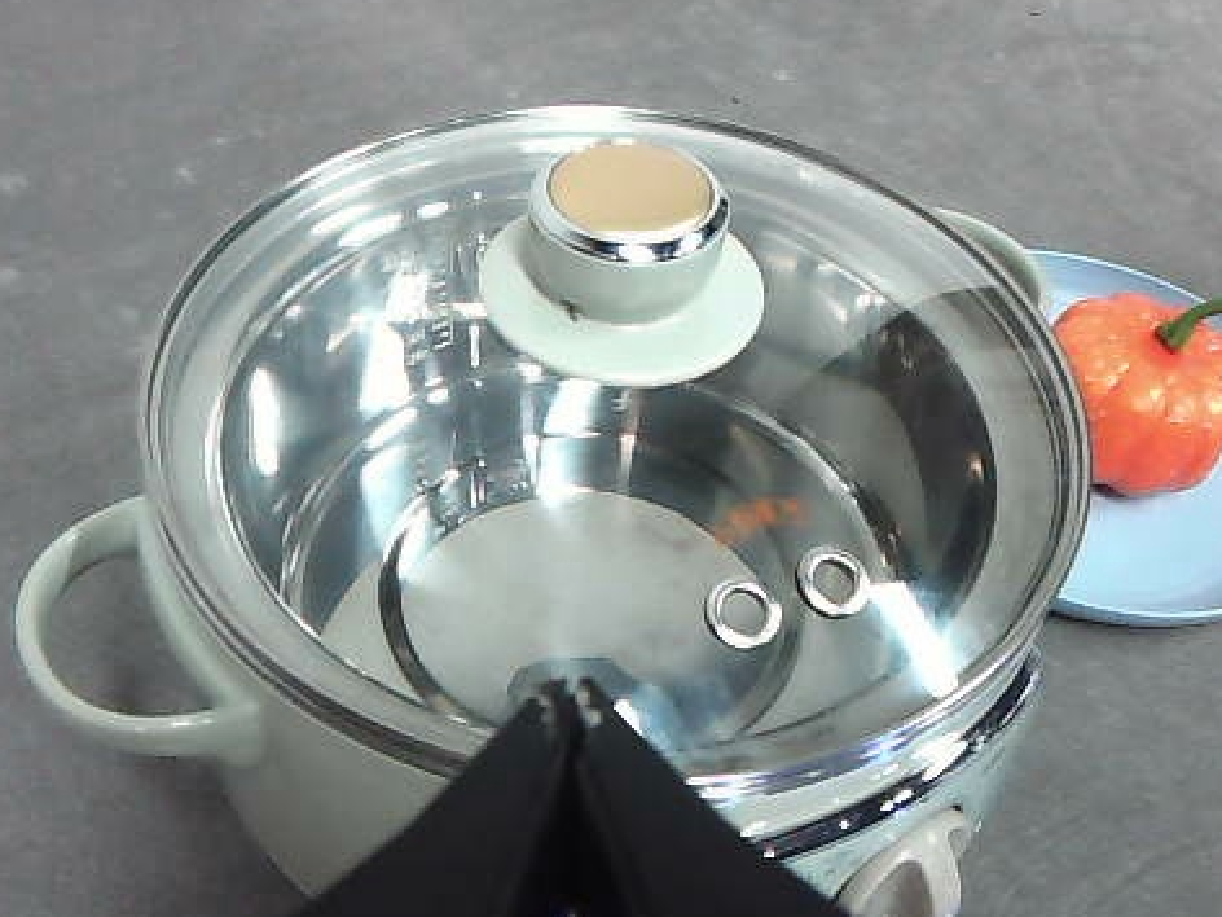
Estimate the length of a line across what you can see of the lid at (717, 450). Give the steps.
Real span ≈ 23.3 cm
Edges: (149, 411), (1086, 476)
Span in the image = √((1086 - 149)² + (476 - 411)²) = 939 px
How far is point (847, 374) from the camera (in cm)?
36.4
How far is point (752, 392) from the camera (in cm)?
38.1
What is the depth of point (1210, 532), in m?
0.459
